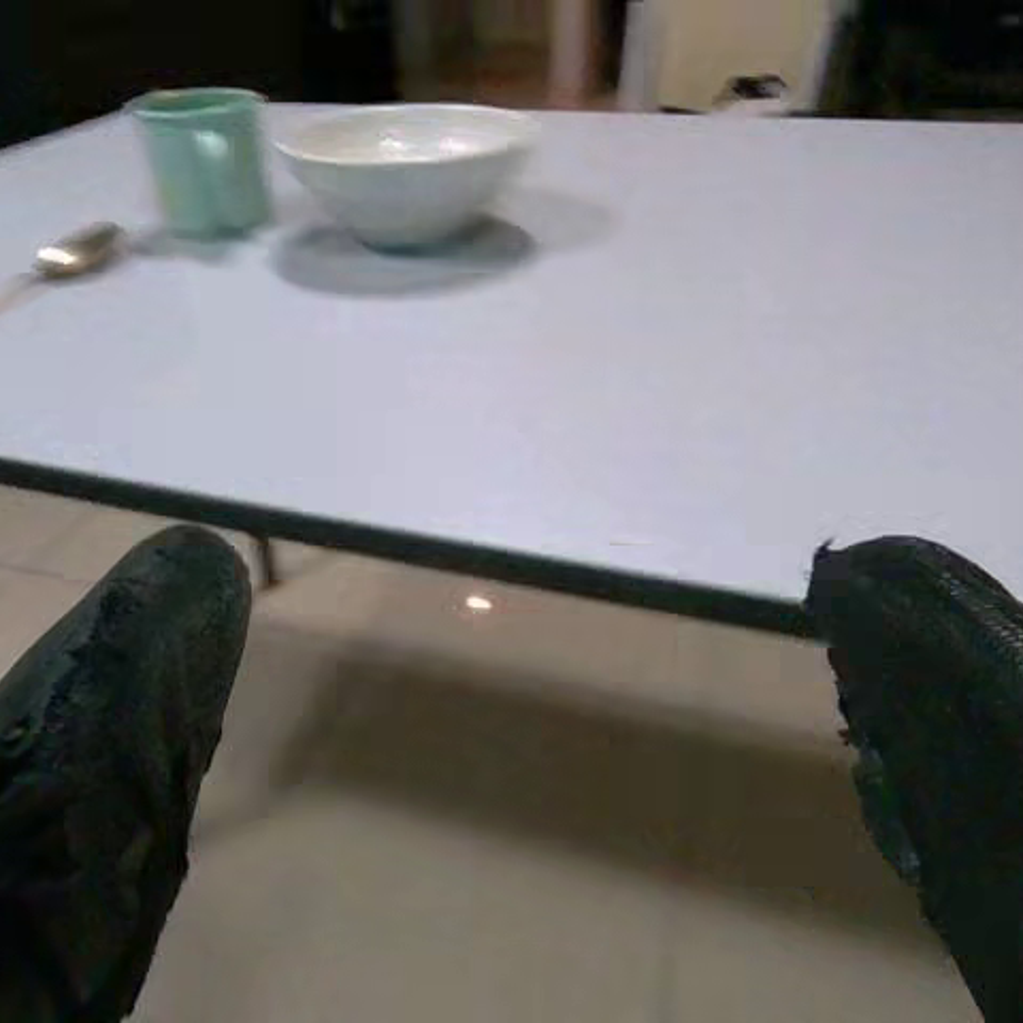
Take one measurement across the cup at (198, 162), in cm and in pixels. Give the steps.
Physical span ≈ 7.1 cm
Endpoints: (152, 166), (264, 158)
Span in the image = √((264 − 152)² + (166 − 158)²) = 112 px
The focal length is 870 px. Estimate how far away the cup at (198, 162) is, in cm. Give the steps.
Depth = focal length × physical span / span in the image = 870 × 7.1 / 112 = 55.2 cm
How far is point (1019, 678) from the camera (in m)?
0.070
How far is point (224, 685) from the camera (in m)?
0.094
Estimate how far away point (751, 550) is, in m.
0.276
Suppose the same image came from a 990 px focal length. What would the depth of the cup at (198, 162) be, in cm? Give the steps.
Depth = focal length × physical span / span in the image = 990 × 7.1 / 112 = 62.8 cm
